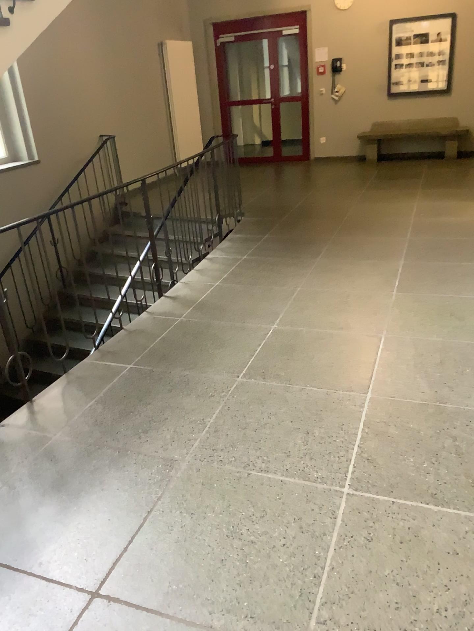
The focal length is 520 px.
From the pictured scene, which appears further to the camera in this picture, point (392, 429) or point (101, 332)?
point (101, 332)

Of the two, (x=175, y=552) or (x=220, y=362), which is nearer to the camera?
(x=175, y=552)

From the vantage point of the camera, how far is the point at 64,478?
2.22m

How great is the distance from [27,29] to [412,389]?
3421 mm

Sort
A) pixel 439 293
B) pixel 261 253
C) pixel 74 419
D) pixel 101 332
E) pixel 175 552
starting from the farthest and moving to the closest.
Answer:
pixel 261 253 > pixel 439 293 > pixel 101 332 > pixel 74 419 > pixel 175 552

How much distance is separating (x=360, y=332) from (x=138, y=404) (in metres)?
1.41

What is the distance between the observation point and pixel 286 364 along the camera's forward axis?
2.94m

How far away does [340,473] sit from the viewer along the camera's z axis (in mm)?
2107

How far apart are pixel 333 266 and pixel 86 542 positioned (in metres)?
3.06

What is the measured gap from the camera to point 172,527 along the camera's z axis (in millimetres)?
1922

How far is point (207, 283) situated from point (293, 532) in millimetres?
2602

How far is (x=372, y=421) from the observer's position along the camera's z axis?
2402 millimetres

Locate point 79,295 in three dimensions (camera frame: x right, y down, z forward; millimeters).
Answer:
(-925, -76, 3092)

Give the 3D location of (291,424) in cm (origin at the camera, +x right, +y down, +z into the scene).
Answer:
(26, 54, 245)

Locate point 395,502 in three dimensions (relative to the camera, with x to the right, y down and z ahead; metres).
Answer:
(0.59, 0.72, 1.93)

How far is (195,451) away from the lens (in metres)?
2.32

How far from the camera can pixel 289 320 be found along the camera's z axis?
3471 millimetres

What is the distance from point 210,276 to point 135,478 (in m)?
2.40

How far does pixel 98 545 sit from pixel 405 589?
1.05 metres

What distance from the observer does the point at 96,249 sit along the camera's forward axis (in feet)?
11.5

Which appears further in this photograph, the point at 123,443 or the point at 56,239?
the point at 56,239

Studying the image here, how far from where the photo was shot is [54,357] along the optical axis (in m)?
2.96

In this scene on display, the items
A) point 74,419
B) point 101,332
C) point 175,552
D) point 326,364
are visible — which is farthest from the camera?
point 101,332
